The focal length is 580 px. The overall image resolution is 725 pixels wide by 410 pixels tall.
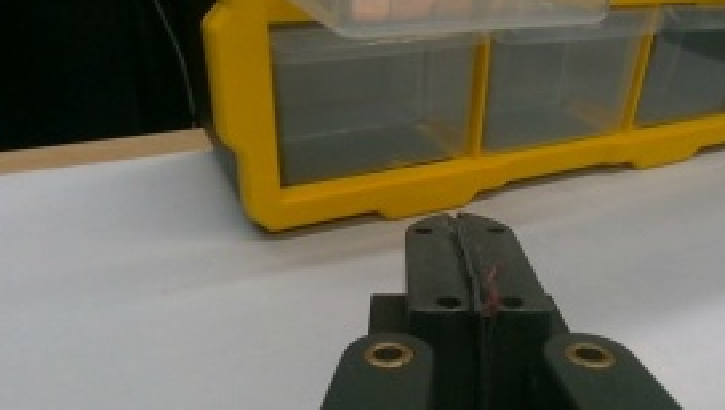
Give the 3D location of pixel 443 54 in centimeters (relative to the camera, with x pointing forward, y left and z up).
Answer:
(31.1, -4.4, 8.0)

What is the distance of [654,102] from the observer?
39.2 cm

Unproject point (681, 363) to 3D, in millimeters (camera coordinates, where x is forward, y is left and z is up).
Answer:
(221, -128, -64)

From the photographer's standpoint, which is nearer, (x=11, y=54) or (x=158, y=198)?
(x=158, y=198)

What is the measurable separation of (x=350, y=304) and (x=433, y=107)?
0.416ft

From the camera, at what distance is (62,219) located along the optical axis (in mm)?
328

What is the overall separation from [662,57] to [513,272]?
35.0 centimetres

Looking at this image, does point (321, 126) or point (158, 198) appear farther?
point (158, 198)

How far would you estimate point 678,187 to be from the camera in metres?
0.37

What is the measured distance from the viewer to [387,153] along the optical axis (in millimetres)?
325

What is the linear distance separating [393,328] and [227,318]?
17.1 centimetres

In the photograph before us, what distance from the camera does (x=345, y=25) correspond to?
0.20 m

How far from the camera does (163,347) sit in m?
0.23

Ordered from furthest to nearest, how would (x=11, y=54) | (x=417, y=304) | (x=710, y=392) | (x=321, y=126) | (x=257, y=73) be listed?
1. (x=11, y=54)
2. (x=321, y=126)
3. (x=257, y=73)
4. (x=710, y=392)
5. (x=417, y=304)

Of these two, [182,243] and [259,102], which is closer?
[259,102]

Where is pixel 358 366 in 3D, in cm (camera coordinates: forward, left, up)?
(7.2, 0.0, -2.0)

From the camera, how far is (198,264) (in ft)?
0.94

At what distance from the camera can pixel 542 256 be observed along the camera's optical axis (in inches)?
11.61

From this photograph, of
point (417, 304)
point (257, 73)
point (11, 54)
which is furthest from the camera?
point (11, 54)

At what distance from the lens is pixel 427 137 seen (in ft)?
1.08

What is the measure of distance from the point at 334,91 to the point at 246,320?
122 mm

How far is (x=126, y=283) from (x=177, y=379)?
76 mm
